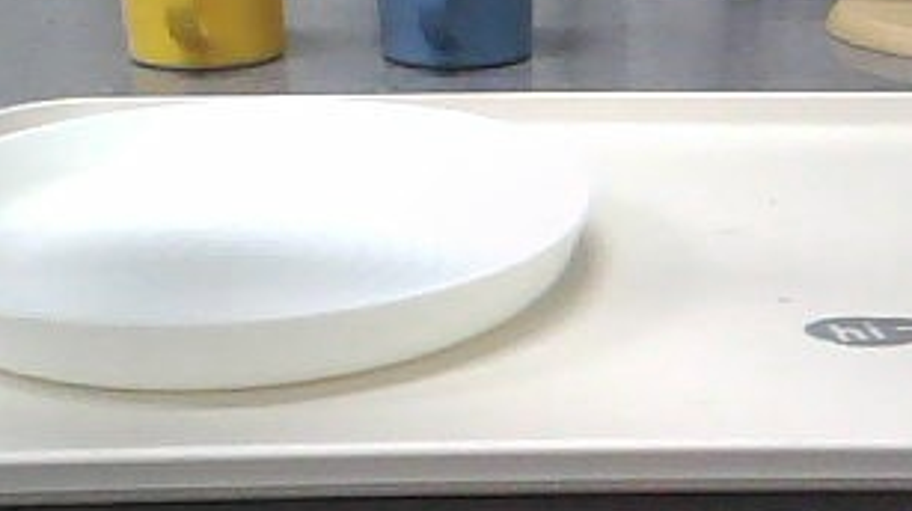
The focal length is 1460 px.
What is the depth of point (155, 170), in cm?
45.0
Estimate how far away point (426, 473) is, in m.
0.27
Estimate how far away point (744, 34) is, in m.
0.84
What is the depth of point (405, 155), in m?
0.46
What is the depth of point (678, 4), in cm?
77.3
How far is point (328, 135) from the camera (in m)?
0.46
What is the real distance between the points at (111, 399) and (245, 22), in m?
0.34
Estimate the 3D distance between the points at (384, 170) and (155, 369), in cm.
17.0
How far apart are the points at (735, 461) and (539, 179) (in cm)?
17.7
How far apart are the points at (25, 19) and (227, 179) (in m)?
0.39
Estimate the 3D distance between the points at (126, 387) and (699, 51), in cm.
53.4
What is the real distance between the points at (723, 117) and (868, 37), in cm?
17.8
